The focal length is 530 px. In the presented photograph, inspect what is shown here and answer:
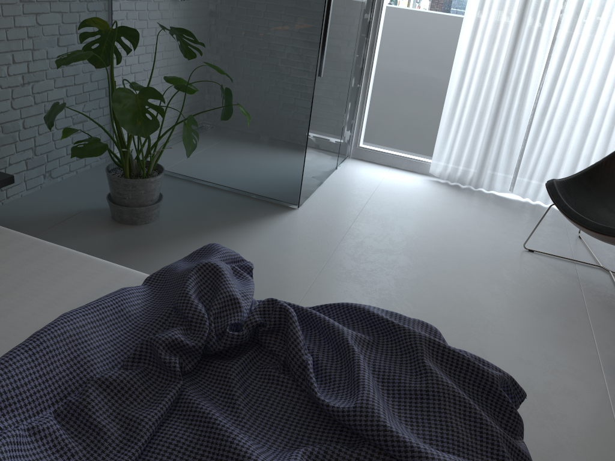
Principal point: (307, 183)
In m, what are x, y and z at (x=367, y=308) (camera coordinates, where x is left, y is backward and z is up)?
(-0.15, -1.34, -0.32)

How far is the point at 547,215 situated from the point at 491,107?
2.83ft

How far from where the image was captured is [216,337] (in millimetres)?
1242

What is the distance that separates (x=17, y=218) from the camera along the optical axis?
9.12ft

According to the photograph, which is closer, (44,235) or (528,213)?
(44,235)

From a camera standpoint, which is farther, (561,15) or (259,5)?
(561,15)

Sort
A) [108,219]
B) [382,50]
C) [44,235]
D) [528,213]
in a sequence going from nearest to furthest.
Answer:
1. [44,235]
2. [108,219]
3. [528,213]
4. [382,50]

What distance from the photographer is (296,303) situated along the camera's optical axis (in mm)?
2390

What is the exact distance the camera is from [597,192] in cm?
316

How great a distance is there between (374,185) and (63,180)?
6.83ft

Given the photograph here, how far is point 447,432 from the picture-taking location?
3.44 feet

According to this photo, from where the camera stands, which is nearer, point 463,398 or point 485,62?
point 463,398

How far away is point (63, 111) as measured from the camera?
3.17 meters

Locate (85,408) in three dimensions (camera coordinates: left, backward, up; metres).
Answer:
(0.44, -1.05, -0.44)

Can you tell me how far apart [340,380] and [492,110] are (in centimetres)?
315

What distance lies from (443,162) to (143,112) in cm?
252

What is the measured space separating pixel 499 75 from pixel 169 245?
2.57 metres

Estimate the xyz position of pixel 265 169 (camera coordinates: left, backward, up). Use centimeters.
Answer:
(27, -332, 9)

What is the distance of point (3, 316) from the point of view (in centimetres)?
142

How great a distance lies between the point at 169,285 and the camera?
1.42 metres

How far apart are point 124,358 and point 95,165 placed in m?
2.62

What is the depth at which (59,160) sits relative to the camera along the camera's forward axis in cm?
323

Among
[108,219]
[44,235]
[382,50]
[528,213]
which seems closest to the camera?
[44,235]
